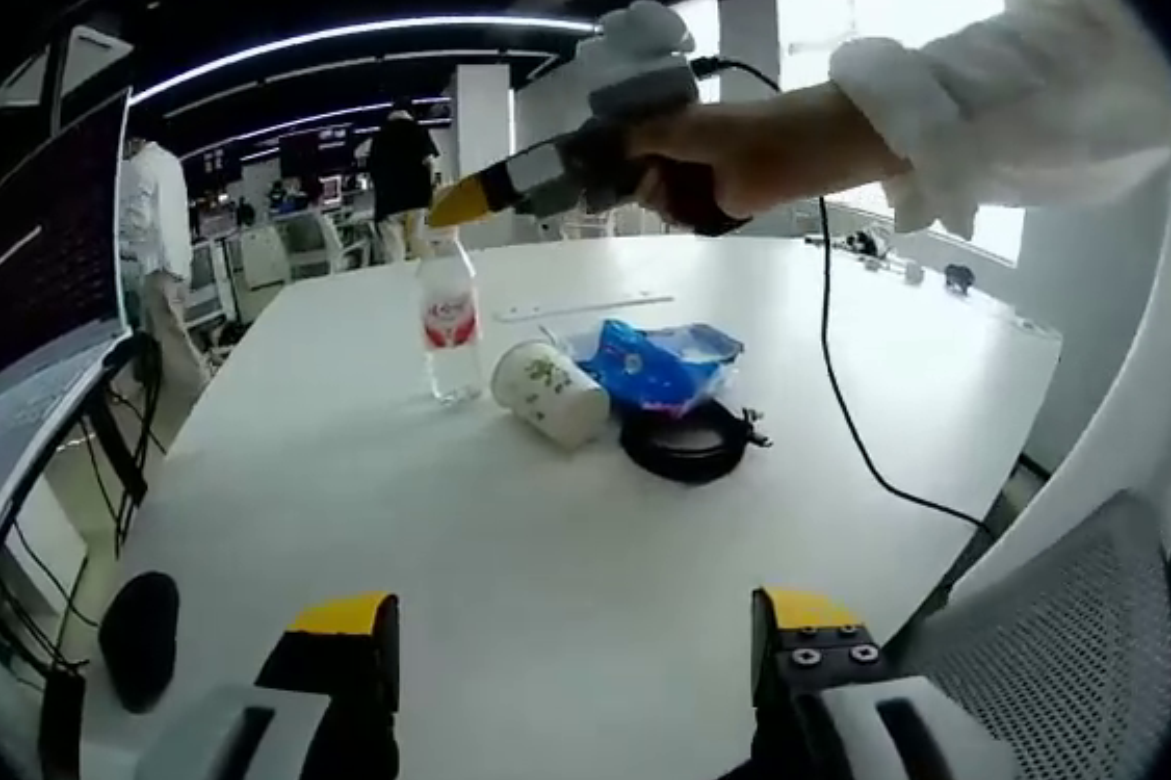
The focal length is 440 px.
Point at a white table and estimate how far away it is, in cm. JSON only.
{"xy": [518, 575], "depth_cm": 24.3}
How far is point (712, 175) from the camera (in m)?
0.214
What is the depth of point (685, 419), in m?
0.377
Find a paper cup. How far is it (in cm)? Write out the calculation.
Location: (548, 390)
Endpoints: (501, 357), (603, 432)
Apparent span = √((603 − 501)² + (432 − 357)²) = 127 px
Physical span ≈ 10.5 cm
Distance from the camera = focal length × physical span ÷ apparent span = 440 × 10.5 ÷ 127 = 36.4 cm
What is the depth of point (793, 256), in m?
1.156
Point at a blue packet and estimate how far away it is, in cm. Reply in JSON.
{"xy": [662, 360], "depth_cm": 39.1}
